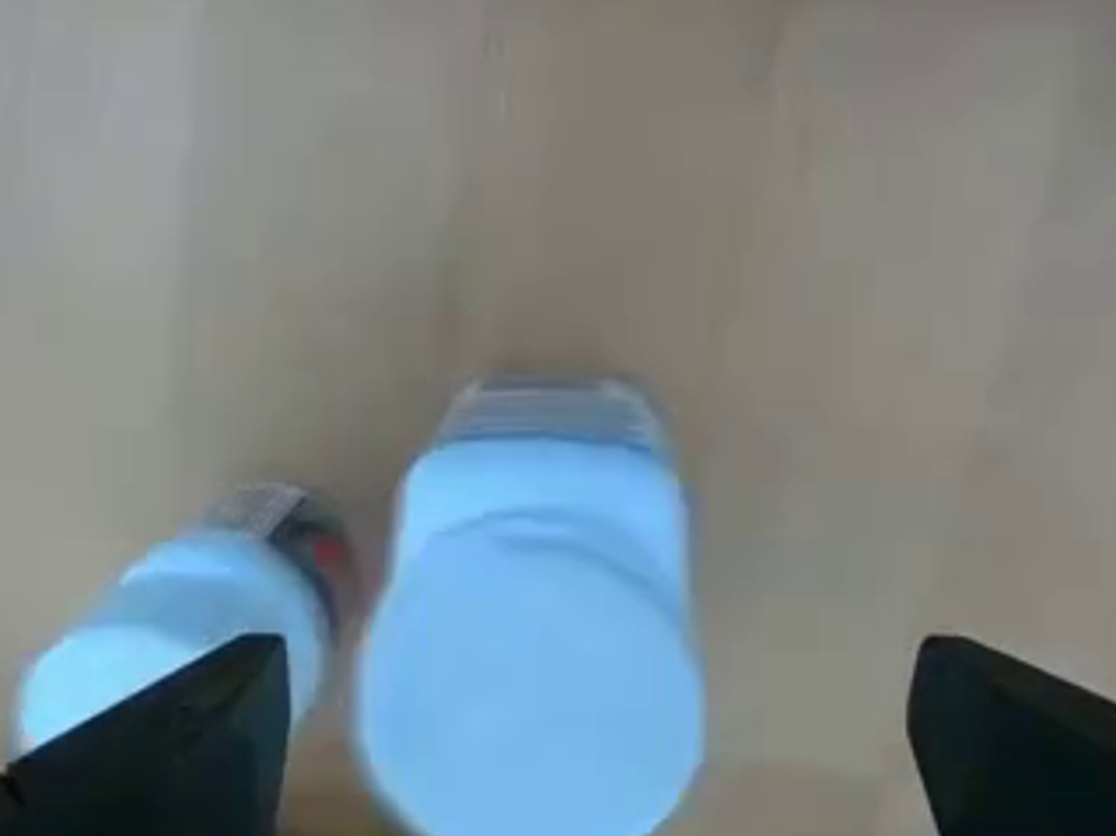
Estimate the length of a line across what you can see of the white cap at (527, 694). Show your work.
Physical span ~ 3.7 cm
Opposite edges: (358, 694), (701, 694)
Span in the image = 701 - 358 = 343 px
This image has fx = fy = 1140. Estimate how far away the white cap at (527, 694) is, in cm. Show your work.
Distance from the camera = focal length * physical span / span in the image = 1140 * 3.7 / 343 = 12.3 cm
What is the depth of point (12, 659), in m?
0.223
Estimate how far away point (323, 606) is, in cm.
18.8
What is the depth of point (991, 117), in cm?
18.4
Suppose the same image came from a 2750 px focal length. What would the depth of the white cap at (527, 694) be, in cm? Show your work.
Distance from the camera = focal length * physical span / span in the image = 2750 * 3.7 / 343 = 29.7 cm
